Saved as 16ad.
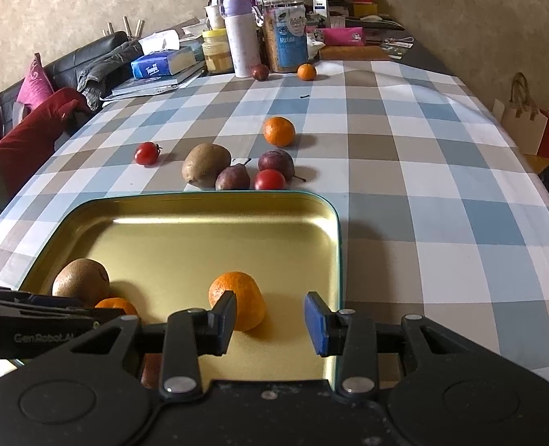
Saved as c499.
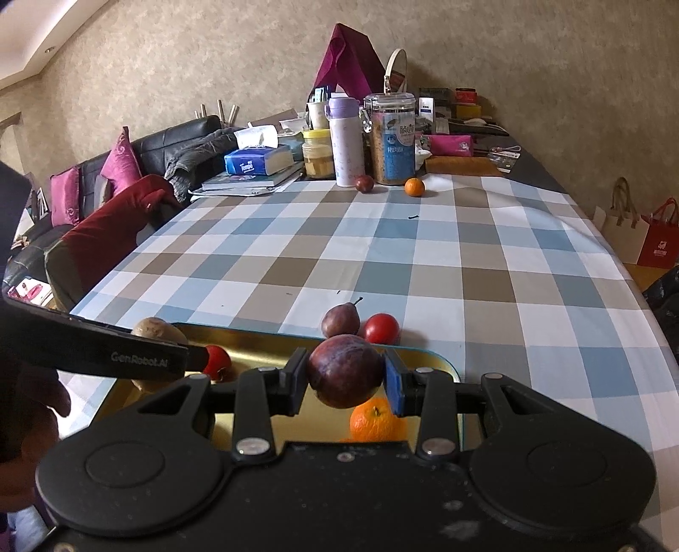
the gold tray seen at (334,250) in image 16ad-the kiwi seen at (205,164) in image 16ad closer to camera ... gold tray
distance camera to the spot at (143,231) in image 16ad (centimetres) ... 31.2
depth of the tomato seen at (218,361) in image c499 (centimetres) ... 27.0
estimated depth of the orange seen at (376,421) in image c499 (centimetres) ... 20.6
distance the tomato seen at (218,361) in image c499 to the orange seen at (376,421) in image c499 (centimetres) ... 15.6
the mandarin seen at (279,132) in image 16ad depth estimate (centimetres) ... 38.8
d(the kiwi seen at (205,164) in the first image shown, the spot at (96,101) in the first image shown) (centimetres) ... 81.1
